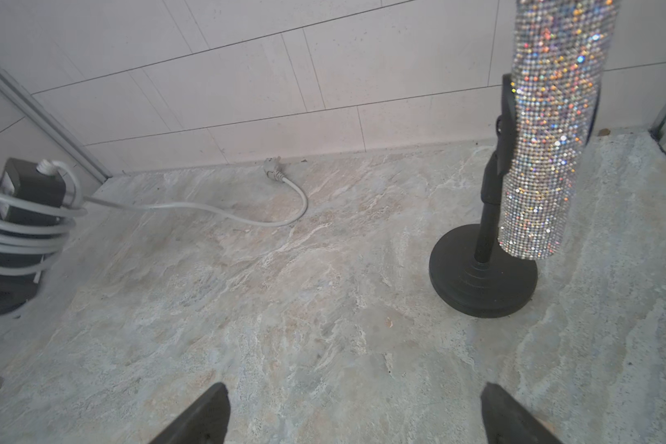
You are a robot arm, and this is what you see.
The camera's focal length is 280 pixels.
Up/down to aim the fingers at the power strip at [31, 192] (camera frame): up
L/R of the microphone stand at [482, 275] w.r.t. gripper: right
forward TCP travel left to the microphone stand at [482, 275]: 19 cm
the power strip at [31, 192] left-right offset from the gripper axis: left: 29 cm
